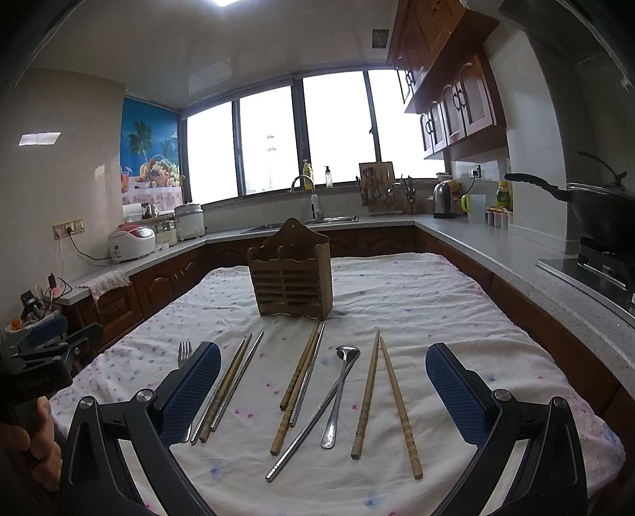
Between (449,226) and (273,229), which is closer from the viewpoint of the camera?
(449,226)

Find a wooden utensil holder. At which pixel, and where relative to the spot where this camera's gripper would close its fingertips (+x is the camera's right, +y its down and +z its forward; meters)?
[291,272], offset (-0.055, -0.036, 0.309)

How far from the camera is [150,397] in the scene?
2.23 inches

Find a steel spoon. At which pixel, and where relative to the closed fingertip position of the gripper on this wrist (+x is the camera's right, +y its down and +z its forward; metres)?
(341, 390), offset (0.022, 0.104, 0.136)

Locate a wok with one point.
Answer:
[595,206]

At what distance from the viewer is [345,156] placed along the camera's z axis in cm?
200.0

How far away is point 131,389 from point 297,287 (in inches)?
13.54

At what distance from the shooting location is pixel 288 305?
46.3 cm

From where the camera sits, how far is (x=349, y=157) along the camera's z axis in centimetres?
200.0

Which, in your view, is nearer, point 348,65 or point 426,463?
point 426,463

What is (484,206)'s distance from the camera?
112.2 cm

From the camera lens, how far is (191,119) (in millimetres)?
2026

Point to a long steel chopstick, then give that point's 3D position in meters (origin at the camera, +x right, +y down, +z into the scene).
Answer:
(310,424), at (-0.012, 0.158, 0.219)

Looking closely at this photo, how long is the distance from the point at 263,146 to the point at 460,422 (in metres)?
2.44

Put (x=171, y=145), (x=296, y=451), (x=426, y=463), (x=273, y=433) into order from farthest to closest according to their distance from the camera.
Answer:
(x=171, y=145) → (x=273, y=433) → (x=296, y=451) → (x=426, y=463)

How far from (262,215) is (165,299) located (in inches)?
46.79

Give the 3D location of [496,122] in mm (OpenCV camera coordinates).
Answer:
(701, -604, 652)

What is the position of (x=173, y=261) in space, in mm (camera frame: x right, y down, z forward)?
(-899, -63, 1282)

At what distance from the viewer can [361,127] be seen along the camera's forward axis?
1907mm

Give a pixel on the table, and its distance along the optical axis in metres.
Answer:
[456, 301], 0.434 metres

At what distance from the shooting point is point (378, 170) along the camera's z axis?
1.70 meters

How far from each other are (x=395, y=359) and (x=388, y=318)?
0.385 feet
